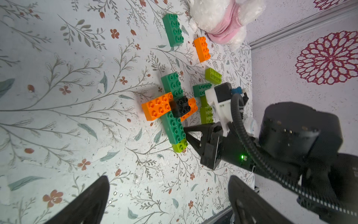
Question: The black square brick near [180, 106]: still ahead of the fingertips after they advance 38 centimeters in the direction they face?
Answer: No

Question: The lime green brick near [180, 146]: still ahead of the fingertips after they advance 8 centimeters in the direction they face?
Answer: Yes

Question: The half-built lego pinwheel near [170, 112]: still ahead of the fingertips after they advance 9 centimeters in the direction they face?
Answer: Yes

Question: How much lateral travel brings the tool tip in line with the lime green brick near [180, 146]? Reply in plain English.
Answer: Measured left/right from the fingertips, the lime green brick near [180, 146] sits 2.2 centimeters to the right.

